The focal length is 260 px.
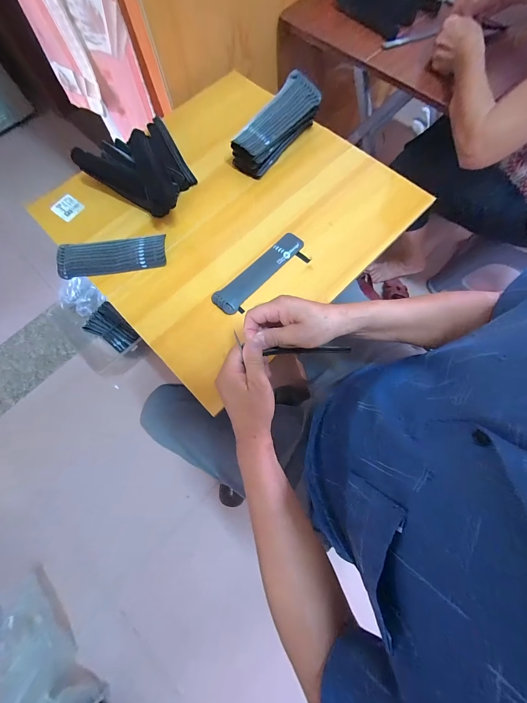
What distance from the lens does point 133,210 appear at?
530 millimetres

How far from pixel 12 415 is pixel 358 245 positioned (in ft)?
3.957

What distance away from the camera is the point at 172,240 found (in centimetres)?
51.4

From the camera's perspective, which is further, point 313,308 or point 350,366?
point 350,366

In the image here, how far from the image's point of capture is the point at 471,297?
1.140 feet

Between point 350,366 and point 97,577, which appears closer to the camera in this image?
point 350,366

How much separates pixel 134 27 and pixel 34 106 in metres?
1.139

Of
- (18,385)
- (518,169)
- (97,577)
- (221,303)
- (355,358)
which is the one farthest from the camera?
(18,385)

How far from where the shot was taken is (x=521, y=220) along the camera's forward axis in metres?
0.634

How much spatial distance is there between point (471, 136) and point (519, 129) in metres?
0.068

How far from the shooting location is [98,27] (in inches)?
21.37

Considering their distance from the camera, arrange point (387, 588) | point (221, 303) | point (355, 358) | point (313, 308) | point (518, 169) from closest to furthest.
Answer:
point (387, 588) → point (313, 308) → point (221, 303) → point (355, 358) → point (518, 169)

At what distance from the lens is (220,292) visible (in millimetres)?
473

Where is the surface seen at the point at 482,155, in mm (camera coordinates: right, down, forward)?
(416, -373, 499)

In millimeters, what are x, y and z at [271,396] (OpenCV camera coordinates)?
(10, 56, 321)

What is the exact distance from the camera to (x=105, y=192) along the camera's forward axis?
550 millimetres

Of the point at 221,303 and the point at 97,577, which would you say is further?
the point at 97,577

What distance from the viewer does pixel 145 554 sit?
88.0 cm

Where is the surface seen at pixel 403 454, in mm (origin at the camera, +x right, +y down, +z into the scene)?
(127, 93, 237)

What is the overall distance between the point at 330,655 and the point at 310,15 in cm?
118.4

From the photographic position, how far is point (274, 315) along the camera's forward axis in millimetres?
326

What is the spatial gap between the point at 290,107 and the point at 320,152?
0.102m

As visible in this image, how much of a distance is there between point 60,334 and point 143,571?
883mm
